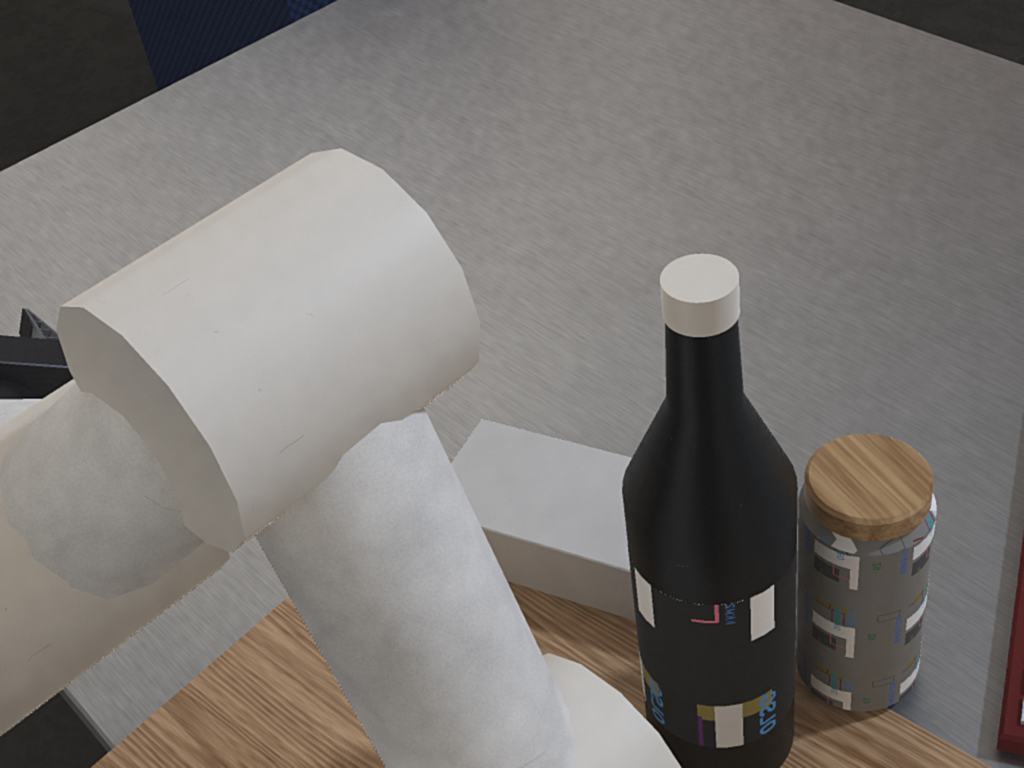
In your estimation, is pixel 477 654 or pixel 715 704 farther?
pixel 715 704

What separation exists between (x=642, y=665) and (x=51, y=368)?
32.0 cm

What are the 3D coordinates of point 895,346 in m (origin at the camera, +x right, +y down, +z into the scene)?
(0.255, -0.025, 0.939)

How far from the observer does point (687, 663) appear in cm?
64.6

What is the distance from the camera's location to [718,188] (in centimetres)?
109.6

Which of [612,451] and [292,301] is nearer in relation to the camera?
[292,301]

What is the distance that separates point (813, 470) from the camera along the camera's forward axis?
66.3 cm

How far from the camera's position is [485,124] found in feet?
3.960

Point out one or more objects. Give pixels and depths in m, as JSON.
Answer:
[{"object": "bottle", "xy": [712, 541], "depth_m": 0.587}]

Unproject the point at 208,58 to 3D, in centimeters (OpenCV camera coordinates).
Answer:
(-49.6, -53.2, 230.5)

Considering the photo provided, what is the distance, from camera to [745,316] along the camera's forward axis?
980 millimetres

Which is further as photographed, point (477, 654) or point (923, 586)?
point (923, 586)

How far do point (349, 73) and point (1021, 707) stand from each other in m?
0.846

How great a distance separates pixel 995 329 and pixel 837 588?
0.343 meters

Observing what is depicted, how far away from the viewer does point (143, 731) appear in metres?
0.785

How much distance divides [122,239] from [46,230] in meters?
0.074

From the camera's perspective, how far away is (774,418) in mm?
903

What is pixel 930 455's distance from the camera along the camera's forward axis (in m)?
0.863
